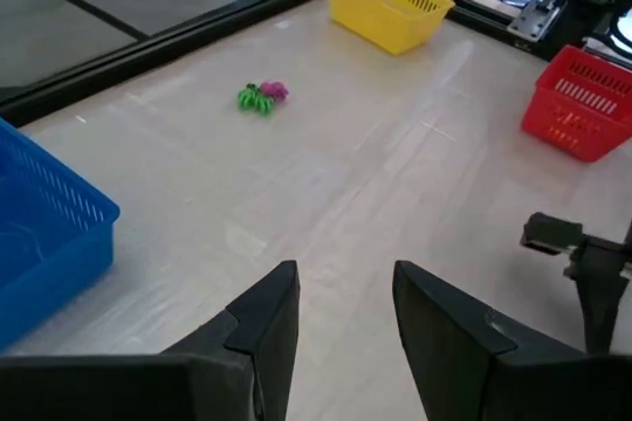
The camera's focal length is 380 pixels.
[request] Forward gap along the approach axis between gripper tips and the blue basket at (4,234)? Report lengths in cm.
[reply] ~15.7 centimetres
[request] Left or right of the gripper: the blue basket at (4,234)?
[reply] left
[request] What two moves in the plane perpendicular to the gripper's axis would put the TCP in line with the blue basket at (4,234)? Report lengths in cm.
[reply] 23.7 centimetres left; 5.3 centimetres down
